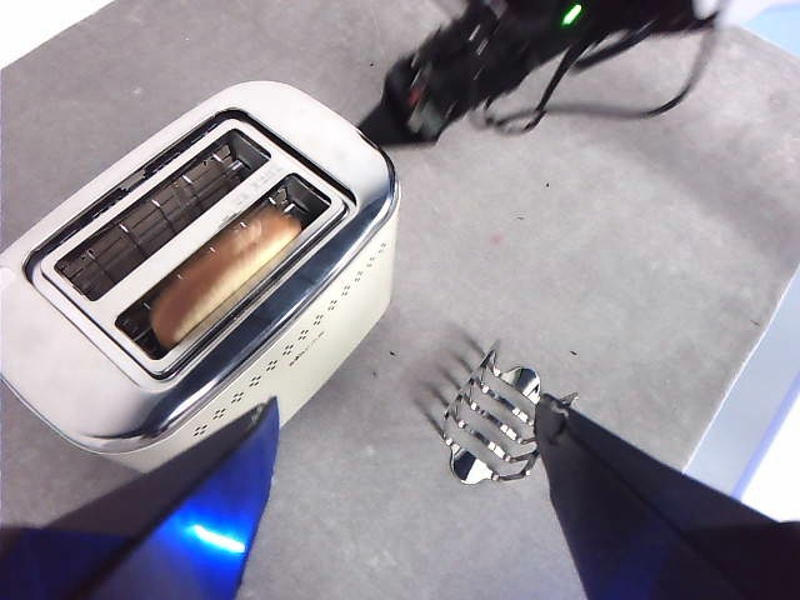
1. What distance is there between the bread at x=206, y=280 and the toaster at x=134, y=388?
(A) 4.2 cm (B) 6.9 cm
B
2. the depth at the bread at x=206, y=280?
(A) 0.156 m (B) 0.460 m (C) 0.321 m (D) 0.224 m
C
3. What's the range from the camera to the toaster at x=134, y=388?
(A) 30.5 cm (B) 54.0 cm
A
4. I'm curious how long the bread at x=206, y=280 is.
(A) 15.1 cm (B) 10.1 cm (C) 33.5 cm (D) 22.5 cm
B
